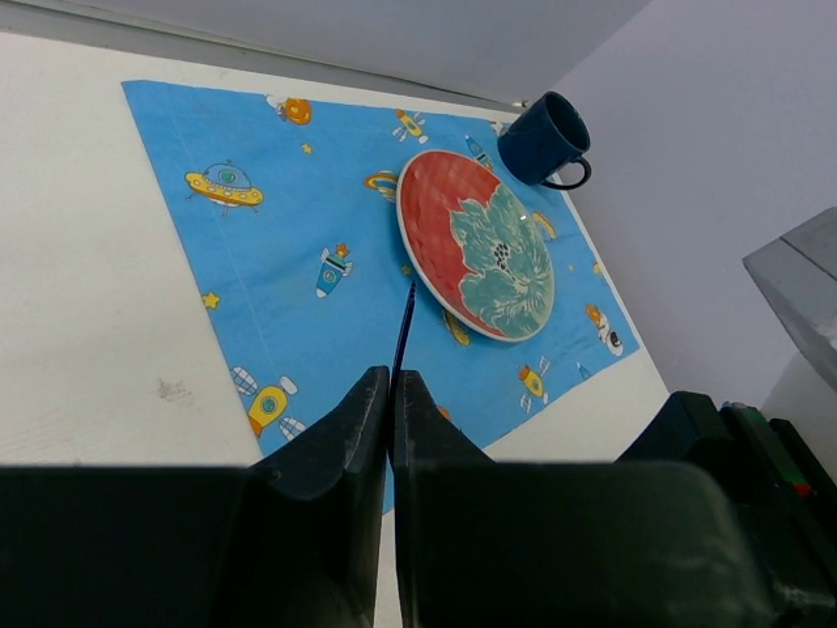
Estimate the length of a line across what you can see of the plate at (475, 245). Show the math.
Actual size ~ 21.2 cm
Opposite edges: (410, 160), (538, 330)
Size in pixels = sqrt((538 - 410)**2 + (330 - 160)**2) = 213 px
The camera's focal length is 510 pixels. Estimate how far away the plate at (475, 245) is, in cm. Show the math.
Depth = focal length * actual size / size in pixels = 510 * 21.2 / 213 = 50.8 cm
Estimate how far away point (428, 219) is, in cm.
49.8
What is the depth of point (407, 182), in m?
0.481
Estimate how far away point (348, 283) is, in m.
0.416
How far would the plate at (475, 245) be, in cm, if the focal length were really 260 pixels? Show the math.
Depth = focal length * actual size / size in pixels = 260 * 21.2 / 213 = 25.9 cm
